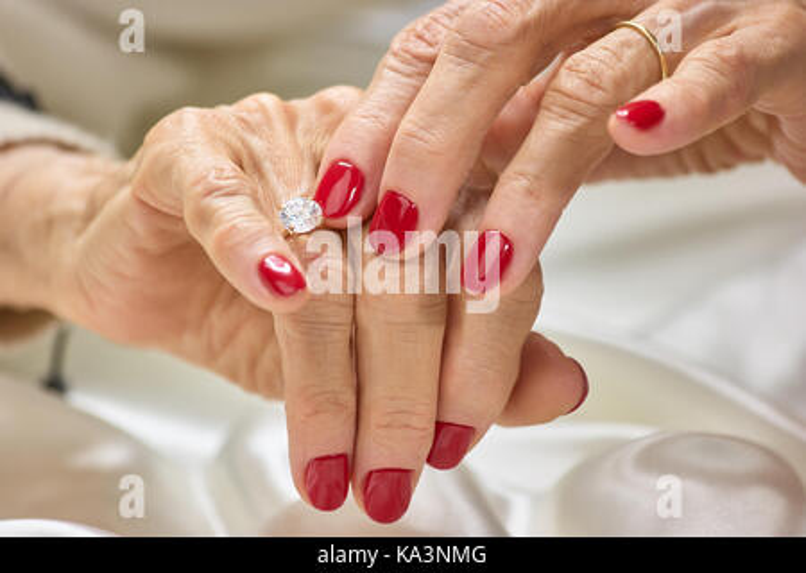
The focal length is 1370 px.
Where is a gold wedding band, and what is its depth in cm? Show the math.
Location: (649, 40)
Edge pixels: (627, 20), (667, 76)
Span in the image = √((667 - 627)² + (76 - 20)²) = 69 px
Real span ≈ 1.5 cm
Depth = focal length · real span / span in the image = 1370 · 1.5 / 69 = 29.8 cm
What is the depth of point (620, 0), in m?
0.32
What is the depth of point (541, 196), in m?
0.29
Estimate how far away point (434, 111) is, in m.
0.30
